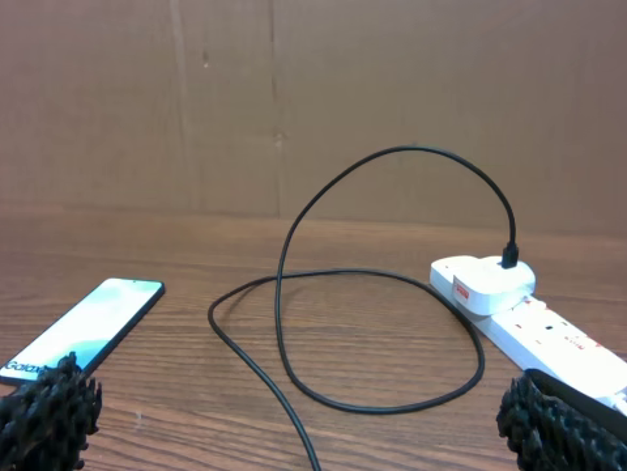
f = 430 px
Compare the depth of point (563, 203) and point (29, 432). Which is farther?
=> point (563, 203)
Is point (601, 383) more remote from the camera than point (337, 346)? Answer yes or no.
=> no
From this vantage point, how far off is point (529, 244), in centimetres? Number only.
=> 56.0
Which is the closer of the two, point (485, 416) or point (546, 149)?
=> point (485, 416)
